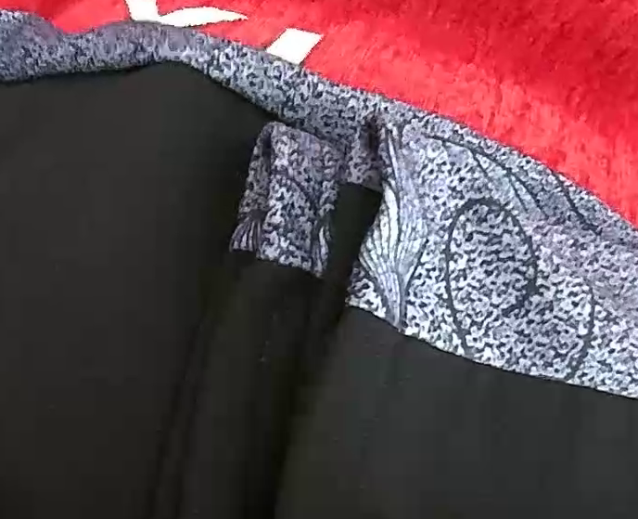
Tell me if the spot at <387, 182> is farther away than the spot at <226, 395>. Answer in JSON.

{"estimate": true}

Which is nearest the camera out of the spot at <26, 159> and the spot at <56, 331>? Answer in JSON.

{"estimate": "spot at <56, 331>"}

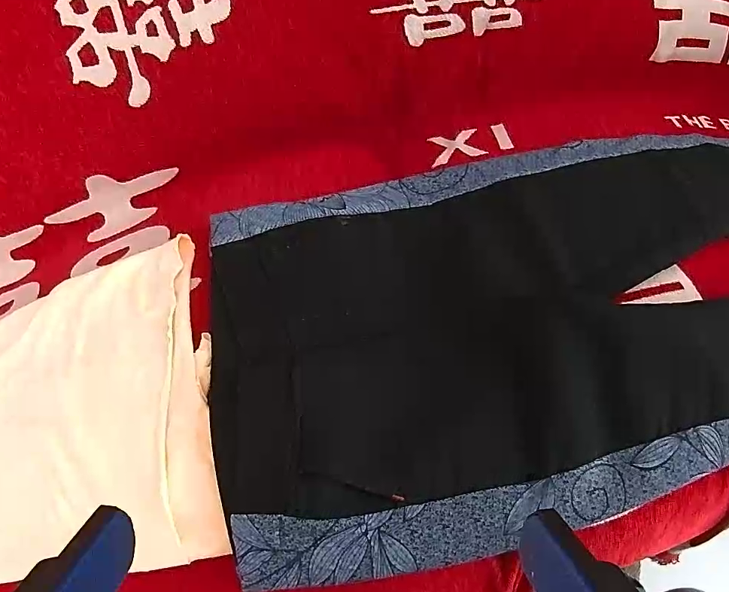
Tell me if the spot at <582, 168> is farther away than the spot at <591, 271>. Answer in JSON.

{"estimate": true}

Which is nearest the camera out of the spot at <510, 511> and the spot at <18, 394>? Answer in JSON.

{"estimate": "spot at <510, 511>"}

